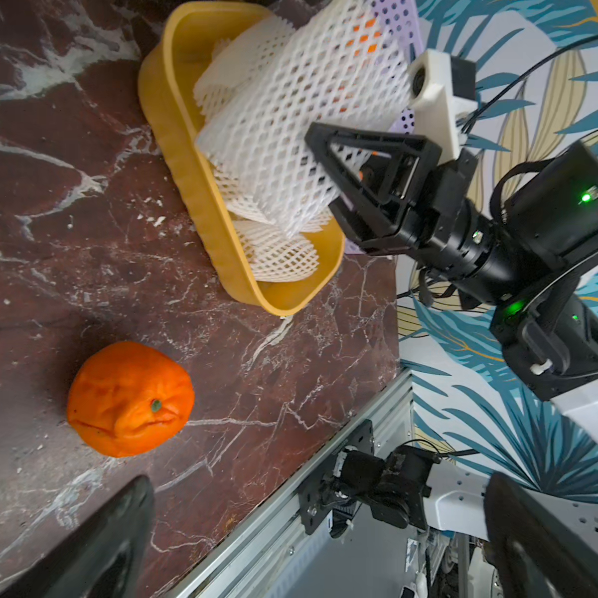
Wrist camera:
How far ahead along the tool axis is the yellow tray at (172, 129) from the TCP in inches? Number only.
9
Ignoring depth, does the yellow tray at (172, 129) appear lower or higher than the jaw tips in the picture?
higher
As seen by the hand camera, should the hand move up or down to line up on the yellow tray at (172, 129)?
up
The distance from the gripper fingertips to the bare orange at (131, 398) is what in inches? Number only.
7
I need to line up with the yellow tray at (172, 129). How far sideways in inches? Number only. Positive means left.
4
